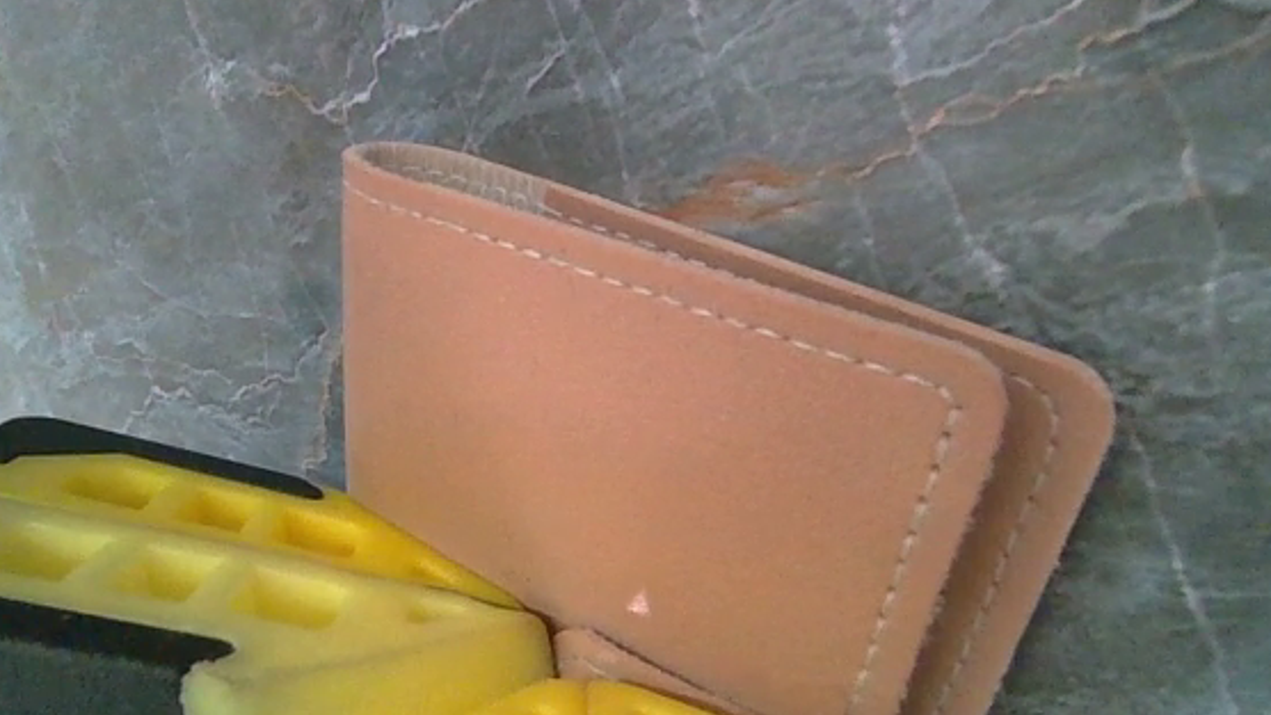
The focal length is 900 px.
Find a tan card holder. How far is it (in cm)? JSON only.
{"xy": [782, 492], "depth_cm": 7.7}
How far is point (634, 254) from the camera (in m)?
0.080
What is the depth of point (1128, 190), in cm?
6.8
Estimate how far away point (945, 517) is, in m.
0.071
